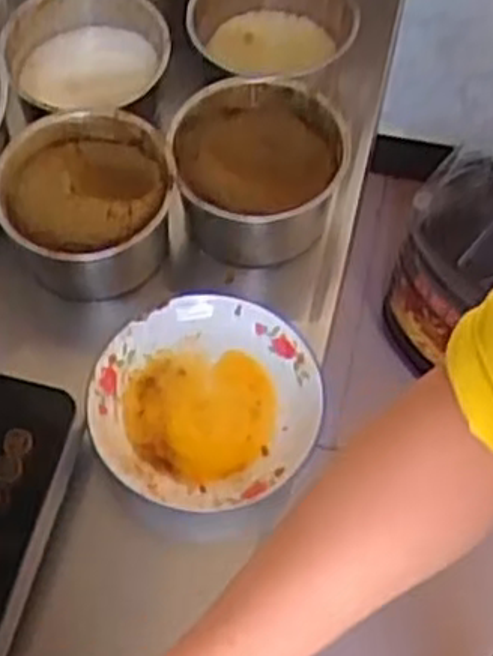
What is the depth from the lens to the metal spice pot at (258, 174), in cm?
85.5
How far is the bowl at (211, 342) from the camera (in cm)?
79.1
